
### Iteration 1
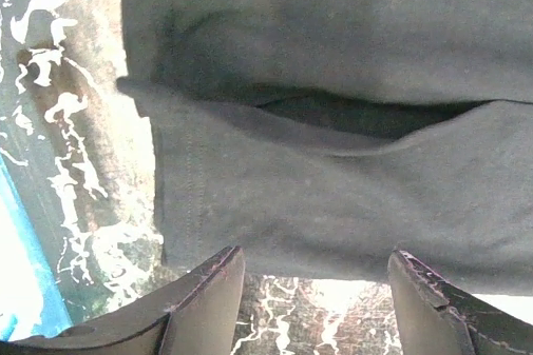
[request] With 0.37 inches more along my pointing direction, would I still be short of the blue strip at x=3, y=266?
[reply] yes

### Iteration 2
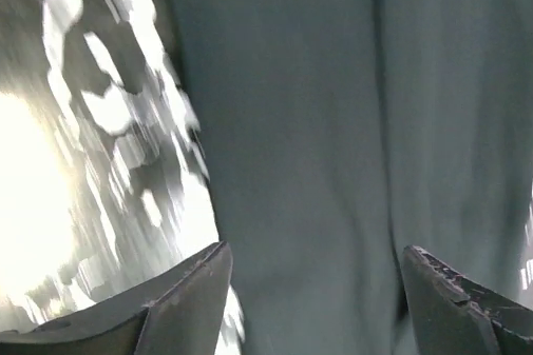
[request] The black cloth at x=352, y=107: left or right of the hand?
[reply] Easy: right.
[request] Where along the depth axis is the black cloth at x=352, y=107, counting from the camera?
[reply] 8.8 inches.
